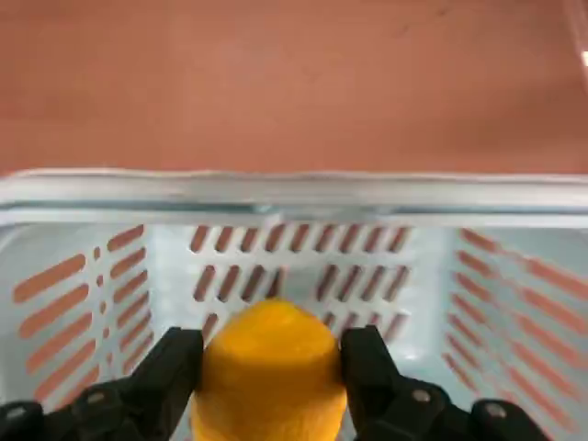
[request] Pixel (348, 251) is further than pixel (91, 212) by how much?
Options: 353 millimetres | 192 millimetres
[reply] 192 millimetres
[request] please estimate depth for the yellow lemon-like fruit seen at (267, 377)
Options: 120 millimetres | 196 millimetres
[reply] 120 millimetres
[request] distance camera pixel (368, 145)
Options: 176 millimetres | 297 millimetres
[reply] 297 millimetres
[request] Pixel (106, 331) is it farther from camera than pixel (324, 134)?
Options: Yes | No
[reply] No
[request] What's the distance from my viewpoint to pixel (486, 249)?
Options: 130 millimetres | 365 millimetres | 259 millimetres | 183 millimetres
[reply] 259 millimetres
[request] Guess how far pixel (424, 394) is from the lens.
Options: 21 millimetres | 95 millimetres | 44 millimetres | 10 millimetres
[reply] 95 millimetres
